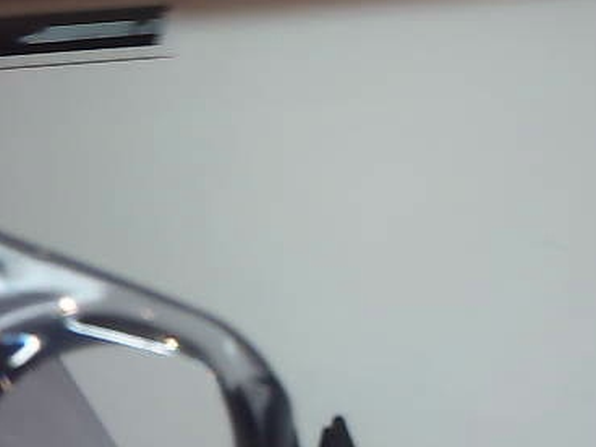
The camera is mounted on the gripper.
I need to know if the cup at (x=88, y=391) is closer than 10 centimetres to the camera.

No.

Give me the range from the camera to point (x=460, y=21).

45.5 centimetres, roughly.

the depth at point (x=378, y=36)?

About 45.3 centimetres from the camera.

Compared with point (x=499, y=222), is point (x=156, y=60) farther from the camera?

Yes.

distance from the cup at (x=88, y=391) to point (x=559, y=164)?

Roughly 22.8 centimetres.

